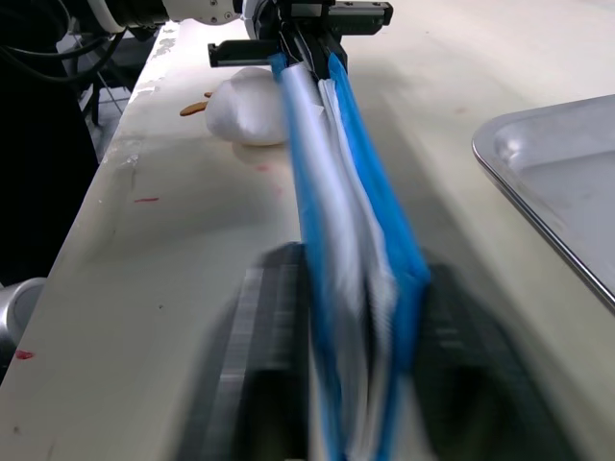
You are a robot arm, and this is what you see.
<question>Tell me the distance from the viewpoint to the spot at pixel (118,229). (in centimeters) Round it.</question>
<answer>23 cm.</answer>
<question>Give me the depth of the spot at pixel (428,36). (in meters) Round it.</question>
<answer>0.42 m, roughly.</answer>
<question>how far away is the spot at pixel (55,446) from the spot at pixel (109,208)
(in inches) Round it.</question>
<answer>Estimated: 6 in.</answer>
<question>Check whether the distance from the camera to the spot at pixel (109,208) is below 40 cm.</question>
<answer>Yes.</answer>
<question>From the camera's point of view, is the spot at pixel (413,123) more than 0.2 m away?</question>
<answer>Yes.</answer>
